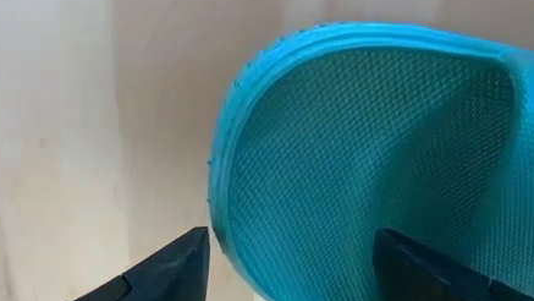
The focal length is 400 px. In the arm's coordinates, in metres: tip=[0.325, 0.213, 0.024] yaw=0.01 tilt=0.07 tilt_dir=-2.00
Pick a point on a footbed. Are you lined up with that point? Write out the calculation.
Footbed: at (353, 197)
Going straight down, the gripper lands at: (295, 239)
Gap right in the image ≈ 0.016 m
Gap up in the image ≈ 0.013 m
Image right, in the arm's axes = (cos(yaw), sin(yaw)) = (cos(0.01), sin(0.01)) = (1.000, 0.010)
Image up, in the arm's axes = (-sin(yaw), cos(yaw)) = (-0.010, 1.000)
Move = gap right × image right + gap up × image up = 0.016 × (1.000, 0.010) + 0.013 × (-0.010, 1.000) = (0.016, 0.013) m
Goal = tip + move = (0.325, 0.213) + (0.016, 0.013) = (0.341, 0.226) m
Length of the move = √(0.016² + 0.013²) = 0.021 m
Lined up (within 0.02 m)? 0.021 ≥ 0.02, so no
